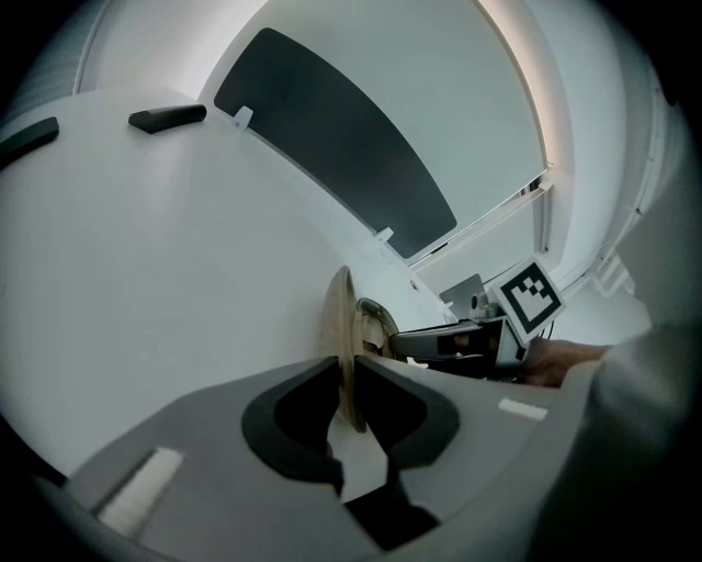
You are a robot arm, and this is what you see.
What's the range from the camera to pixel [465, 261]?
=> Approximately 100.6 centimetres.
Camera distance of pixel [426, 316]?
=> Approximately 52.5 centimetres.
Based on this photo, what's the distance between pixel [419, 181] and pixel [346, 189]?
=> Approximately 21.0 centimetres.
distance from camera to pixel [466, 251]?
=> Approximately 93.5 centimetres.
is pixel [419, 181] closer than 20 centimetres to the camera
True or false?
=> False.
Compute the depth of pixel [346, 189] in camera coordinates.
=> Approximately 43.5 centimetres.
